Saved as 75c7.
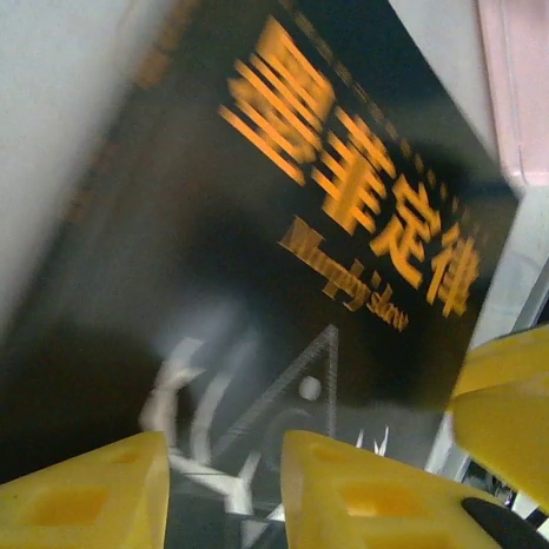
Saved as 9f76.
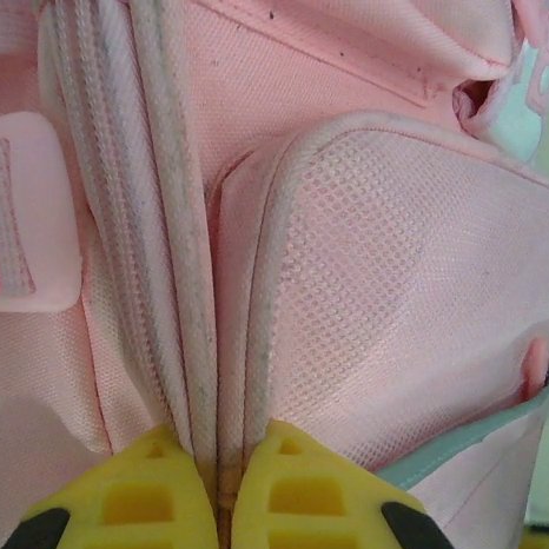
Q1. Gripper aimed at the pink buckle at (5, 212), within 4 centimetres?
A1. no

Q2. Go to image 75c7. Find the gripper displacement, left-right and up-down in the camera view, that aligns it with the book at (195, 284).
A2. 0.7 centimetres to the left, then 2.6 centimetres up

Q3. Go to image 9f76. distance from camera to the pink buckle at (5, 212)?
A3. ~9.3 centimetres

